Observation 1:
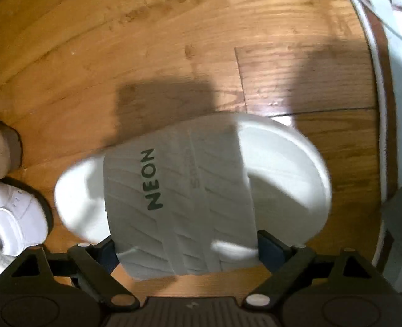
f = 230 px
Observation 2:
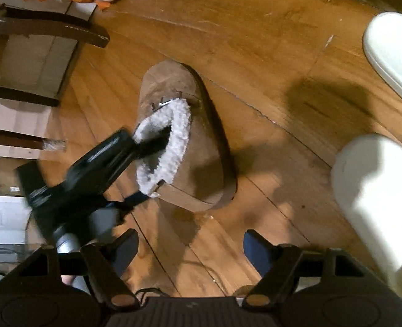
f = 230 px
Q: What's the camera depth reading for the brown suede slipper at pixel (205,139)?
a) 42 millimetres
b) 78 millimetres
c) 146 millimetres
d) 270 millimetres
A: d
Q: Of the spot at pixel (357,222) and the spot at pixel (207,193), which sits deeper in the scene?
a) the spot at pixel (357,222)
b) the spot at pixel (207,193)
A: b
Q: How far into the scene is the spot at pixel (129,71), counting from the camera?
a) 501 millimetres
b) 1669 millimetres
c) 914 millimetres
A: a
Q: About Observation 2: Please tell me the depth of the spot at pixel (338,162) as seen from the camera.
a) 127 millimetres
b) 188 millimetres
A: b
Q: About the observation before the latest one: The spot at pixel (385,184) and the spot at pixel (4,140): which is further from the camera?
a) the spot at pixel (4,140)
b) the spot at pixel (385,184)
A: a
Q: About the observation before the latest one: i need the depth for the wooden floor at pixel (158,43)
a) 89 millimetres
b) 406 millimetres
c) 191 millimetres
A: c
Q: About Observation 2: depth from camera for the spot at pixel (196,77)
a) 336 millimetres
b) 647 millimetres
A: a
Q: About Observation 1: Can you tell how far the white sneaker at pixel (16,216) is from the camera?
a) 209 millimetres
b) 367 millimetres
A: a
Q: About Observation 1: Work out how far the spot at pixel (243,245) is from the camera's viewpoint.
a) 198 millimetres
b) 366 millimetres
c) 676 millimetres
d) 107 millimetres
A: d
